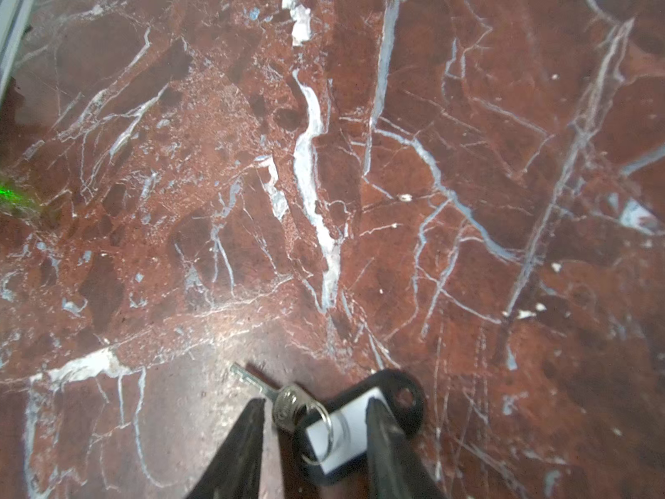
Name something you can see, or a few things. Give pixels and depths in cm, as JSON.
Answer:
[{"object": "red marble tabletop", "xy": [181, 216], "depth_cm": 13.9}, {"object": "black-tagged key", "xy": [289, 403], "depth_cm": 10.5}]

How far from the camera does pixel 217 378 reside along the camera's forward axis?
0.112 m

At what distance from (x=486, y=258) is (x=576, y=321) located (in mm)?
33

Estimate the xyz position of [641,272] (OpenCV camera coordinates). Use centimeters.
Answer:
(10.5, 0.8, 10.5)

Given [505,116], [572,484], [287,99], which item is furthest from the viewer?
[287,99]

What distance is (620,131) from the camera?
0.122 m

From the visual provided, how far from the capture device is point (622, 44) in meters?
0.134

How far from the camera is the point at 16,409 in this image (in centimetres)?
11.9

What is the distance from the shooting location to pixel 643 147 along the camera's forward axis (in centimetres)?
11.8

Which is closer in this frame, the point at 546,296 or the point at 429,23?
the point at 546,296

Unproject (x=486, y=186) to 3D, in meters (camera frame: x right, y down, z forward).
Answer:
(0.063, -0.024, 0.122)

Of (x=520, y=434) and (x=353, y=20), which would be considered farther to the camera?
(x=353, y=20)

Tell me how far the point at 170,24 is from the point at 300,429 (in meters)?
0.253

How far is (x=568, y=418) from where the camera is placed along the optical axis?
0.094 m

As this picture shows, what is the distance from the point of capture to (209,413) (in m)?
0.108

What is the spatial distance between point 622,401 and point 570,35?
14.5 cm

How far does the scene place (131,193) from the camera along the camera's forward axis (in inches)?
5.87

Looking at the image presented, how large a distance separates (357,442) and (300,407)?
2.3 centimetres
